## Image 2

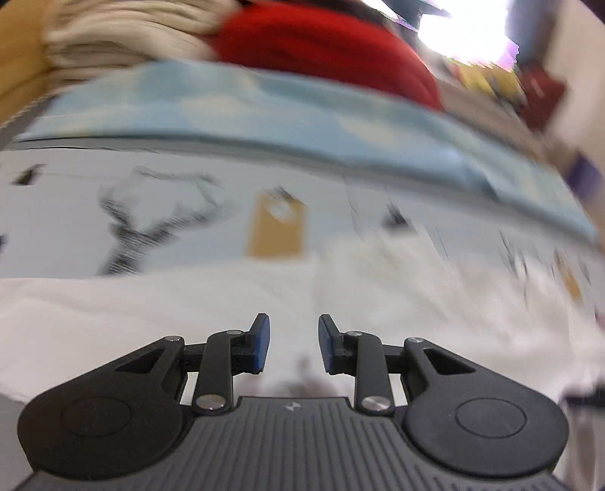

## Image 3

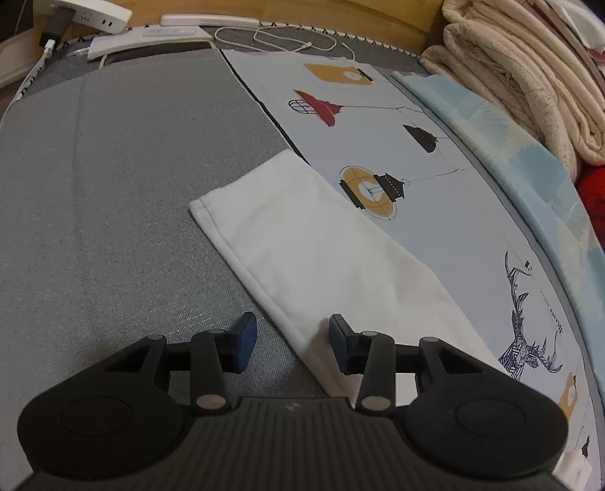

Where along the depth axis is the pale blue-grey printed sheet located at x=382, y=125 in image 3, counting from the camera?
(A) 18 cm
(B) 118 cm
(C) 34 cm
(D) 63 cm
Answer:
(C)
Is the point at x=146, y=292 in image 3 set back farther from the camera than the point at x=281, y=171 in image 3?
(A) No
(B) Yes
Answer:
(A)
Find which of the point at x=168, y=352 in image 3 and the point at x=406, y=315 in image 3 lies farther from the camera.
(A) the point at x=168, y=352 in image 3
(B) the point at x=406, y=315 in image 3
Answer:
(B)
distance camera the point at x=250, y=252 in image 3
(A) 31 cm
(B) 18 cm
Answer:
(B)
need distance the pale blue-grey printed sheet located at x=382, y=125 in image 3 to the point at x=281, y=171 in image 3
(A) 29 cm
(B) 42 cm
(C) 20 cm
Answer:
(C)
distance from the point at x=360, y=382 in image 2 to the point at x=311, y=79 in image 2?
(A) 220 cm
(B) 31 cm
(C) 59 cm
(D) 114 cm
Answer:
(C)
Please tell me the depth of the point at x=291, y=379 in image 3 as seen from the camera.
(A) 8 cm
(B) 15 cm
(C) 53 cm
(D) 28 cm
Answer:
(B)
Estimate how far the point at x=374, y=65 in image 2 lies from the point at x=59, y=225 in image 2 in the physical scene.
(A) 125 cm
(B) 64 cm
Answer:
(B)
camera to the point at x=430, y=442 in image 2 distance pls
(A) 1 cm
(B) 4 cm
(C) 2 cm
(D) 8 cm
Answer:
(B)
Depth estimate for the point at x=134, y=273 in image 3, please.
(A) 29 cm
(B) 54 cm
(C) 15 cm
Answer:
(C)
